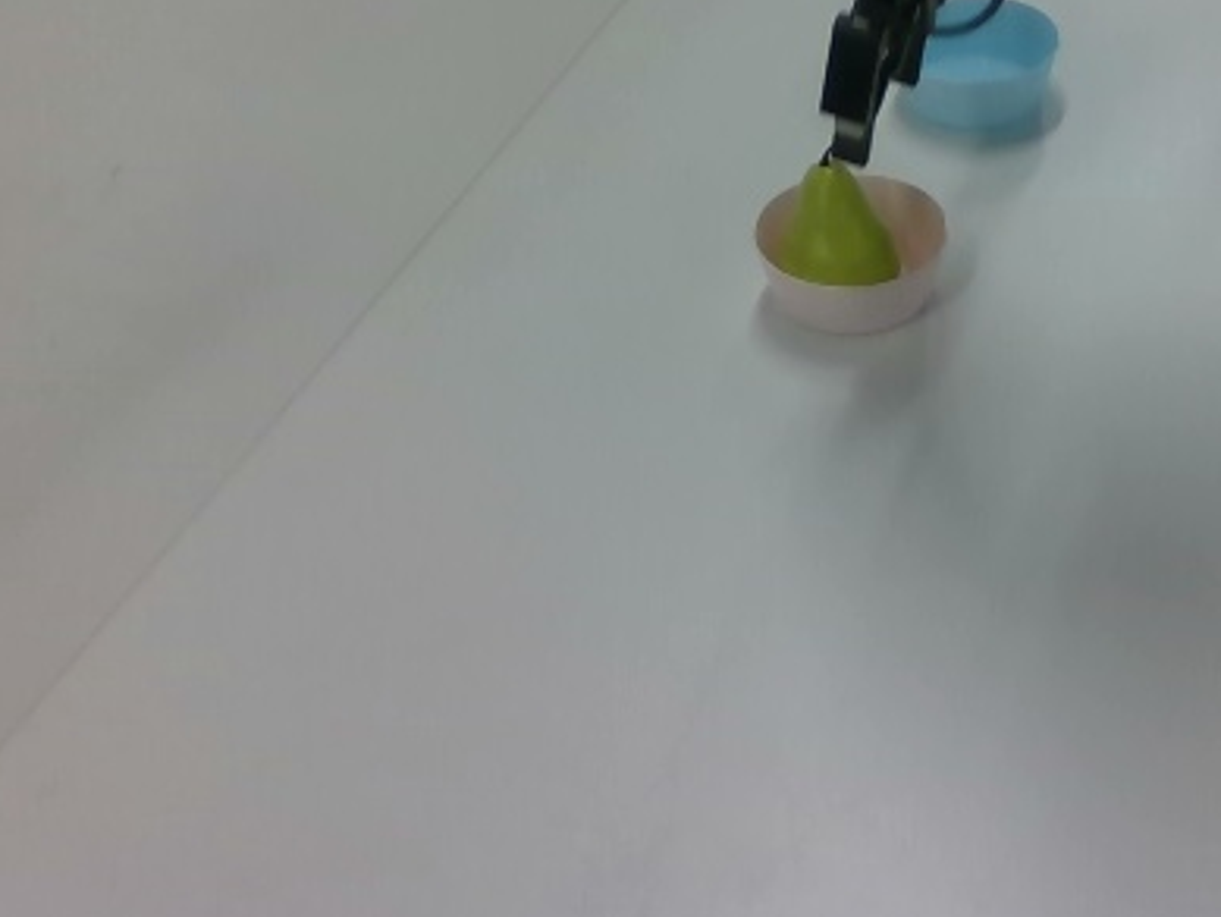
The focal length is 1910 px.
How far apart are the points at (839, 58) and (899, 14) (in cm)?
4.7
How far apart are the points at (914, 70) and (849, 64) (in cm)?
13.4
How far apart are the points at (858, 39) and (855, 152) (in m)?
0.082
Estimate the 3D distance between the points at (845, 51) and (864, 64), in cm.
1.3
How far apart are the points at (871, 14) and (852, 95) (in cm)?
4.8
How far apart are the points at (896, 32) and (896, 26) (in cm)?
0.6
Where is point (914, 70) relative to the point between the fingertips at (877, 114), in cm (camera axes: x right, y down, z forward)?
2.4, -2.8, 2.5
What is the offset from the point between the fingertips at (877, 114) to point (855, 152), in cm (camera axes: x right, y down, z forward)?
-1.6, 2.4, -5.0
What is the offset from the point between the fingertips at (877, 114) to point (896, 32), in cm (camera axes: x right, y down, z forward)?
0.5, -4.0, -7.0
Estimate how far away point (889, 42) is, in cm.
105.4
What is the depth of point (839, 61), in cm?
101.9
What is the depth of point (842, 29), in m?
1.010
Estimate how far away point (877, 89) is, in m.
1.045
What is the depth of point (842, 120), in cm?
105.9
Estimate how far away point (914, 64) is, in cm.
114.1
